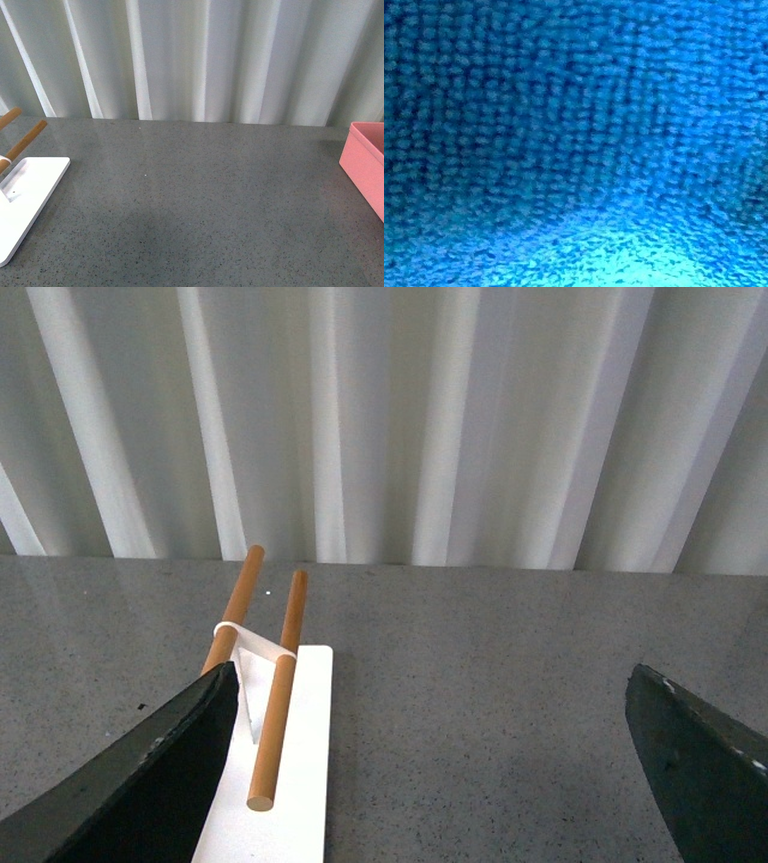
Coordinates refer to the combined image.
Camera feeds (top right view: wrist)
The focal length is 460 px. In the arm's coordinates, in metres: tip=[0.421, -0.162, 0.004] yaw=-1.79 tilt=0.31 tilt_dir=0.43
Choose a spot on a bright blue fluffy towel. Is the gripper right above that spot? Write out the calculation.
Bright blue fluffy towel: at (489, 48)
Going straight down, the gripper lands at: (547, 201)
Offset right in the picture ≈ -0.006 m
Offset up in the picture ≈ 0.039 m
Picture right, in the arm's axes = (cos(yaw), sin(yaw)) = (cos(-1.79), sin(-1.79)) = (-0.217, -0.976)
Picture up, in the arm's axes = (-sin(yaw), cos(yaw)) = (0.976, -0.217)
Move = offset right * picture right + offset up * picture up = -0.006 * (-0.217, -0.976) + 0.039 * (0.976, -0.217) = (0.039, -0.003) m
New position = tip + move = (0.421, -0.162) + (0.039, -0.003) = (0.460, -0.165) m
Length of the move = sqrt(0.039^2 + (-0.003)^2) = 0.039 m
Lined up (within 0.02 m)? 0.039 >= 0.02, so no
